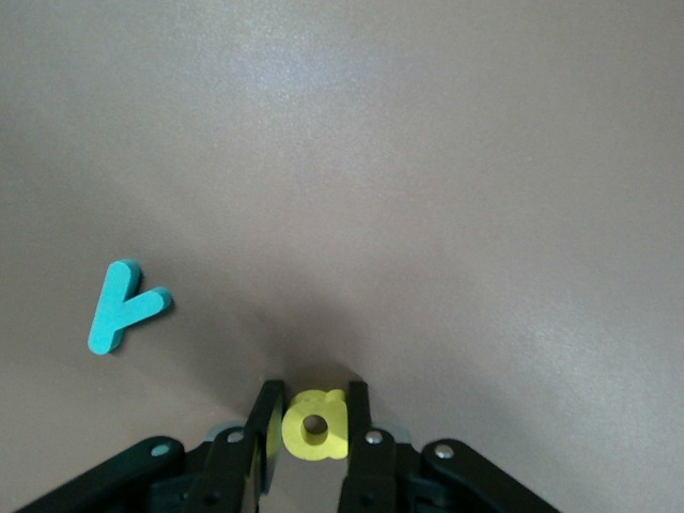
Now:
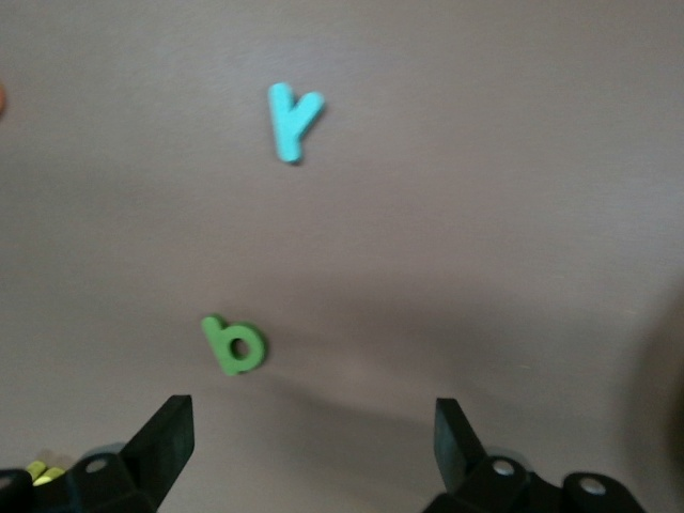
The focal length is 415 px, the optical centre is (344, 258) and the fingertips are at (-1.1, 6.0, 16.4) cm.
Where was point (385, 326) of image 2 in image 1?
out of view
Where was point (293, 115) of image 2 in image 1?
[125, 305]
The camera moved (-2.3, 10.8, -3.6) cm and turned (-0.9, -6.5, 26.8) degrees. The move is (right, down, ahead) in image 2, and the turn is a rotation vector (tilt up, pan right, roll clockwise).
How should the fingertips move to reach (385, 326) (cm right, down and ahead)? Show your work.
Same point in image 1: out of view, so can't triangulate
Estimated depth ~ 20.7 cm
Right of the camera = (x - centre x) * depth / focal length = (385 - 344) * 20.7 / 415 = 2.0 cm
Down from the camera = (y - centre y) * depth / focal length = (326 - 258) * 20.7 / 415 = 3.4 cm
From the fingertips = (right, down, depth) - fingertips = (2.0, 3.4, 20.7) - (-1.1, 6.0, 16.4) = (3.1, -2.6, 4.3) cm
Between the fingers? no
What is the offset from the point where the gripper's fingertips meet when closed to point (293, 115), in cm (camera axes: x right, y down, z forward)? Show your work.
Same point in image 1: (125, 305)
Lens distortion: small
With the camera's turn undone = (125, 305) rotated by (0.9, 6.5, -26.8) degrees = (221, 375)
Disparity in y = 375 - 115 = 260 px
Pixels from centre = 375 - 258 = 117 px
Depth = (focal length * move down - pixels from centre * move ahead) / disparity = (415 * 10.8 - 117 * (-3.6)) / 260 = (4482 - (-421.2)) / 260 = 4903.2 / 260 = 18.9 cm
Right of the camera = (x - centre x) * depth / focal length = (293 - 344) * 18.9 / 415 = -2.3 cm
Down from the camera = (y - centre y) * depth / focal length = (115 - 258) * 18.9 / 415 = -6.5 cm
From the fingertips = (right, down, depth) - fingertips = (-2.3, -6.5, 18.9) - (-1.1, 6.0, 16.4) = (-1.2, -12.5, 2.5) cm
Between the fingers? no
